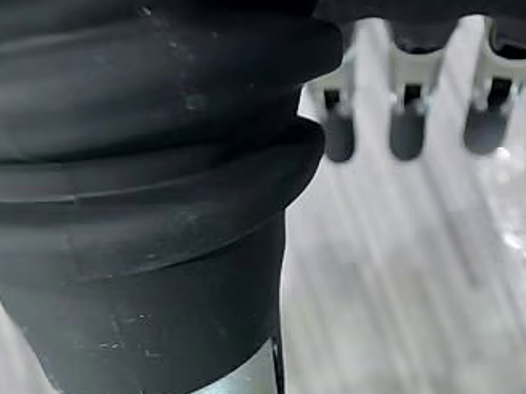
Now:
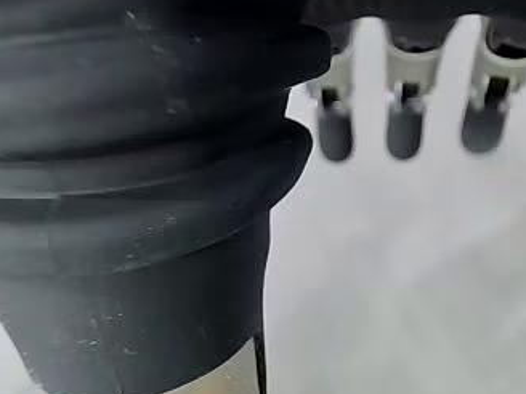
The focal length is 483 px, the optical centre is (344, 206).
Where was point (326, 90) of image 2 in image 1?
on the gripper
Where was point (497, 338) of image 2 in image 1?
hidden
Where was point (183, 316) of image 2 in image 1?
on the gripper
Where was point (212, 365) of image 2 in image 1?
on the gripper
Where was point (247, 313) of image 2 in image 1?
on the gripper
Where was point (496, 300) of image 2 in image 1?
hidden
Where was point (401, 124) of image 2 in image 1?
on the gripper
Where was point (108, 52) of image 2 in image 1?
on the gripper
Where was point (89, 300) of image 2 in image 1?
on the gripper
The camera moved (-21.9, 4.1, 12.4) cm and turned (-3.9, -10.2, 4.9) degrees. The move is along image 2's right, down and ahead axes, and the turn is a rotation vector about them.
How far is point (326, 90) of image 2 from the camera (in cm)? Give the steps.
In image 1: it moves with the camera, so can't triangulate
Depth by eye: about 14.5 cm
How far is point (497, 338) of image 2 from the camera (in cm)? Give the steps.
In image 1: hidden, so can't triangulate
Depth by eye: about 59.1 cm
